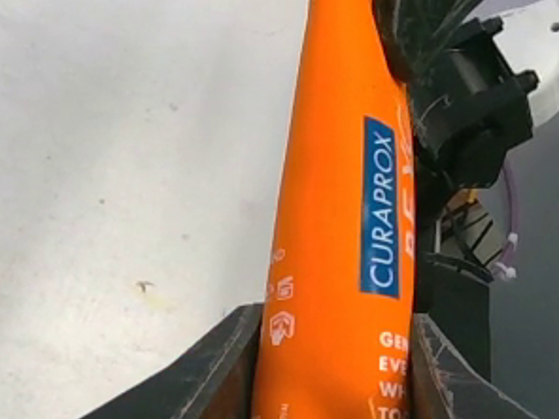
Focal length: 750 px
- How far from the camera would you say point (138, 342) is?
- 417 millimeters.
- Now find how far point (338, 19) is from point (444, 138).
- 331 millimeters.
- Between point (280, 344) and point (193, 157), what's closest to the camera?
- Point (280, 344).
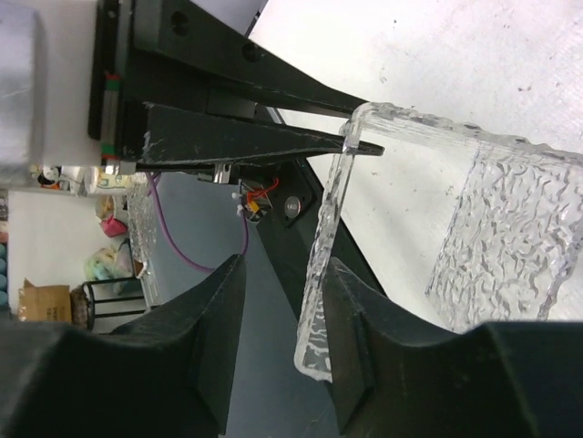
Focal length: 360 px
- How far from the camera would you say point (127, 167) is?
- 142 millimeters.
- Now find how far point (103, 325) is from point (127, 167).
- 2189 millimeters.
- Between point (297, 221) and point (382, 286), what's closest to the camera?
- Point (382, 286).
